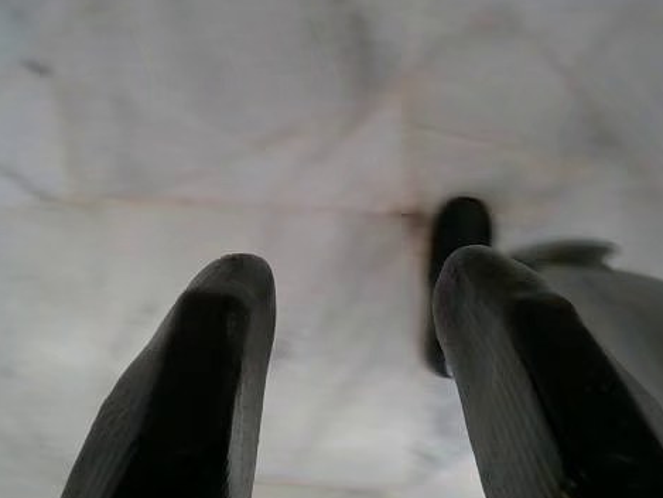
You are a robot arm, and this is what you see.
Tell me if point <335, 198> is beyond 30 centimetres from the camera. yes
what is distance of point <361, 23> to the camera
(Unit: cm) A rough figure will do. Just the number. 63
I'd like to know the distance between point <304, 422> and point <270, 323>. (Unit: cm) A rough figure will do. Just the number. 61
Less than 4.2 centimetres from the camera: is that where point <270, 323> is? no
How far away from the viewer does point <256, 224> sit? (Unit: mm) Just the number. 647
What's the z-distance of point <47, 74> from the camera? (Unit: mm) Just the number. 706
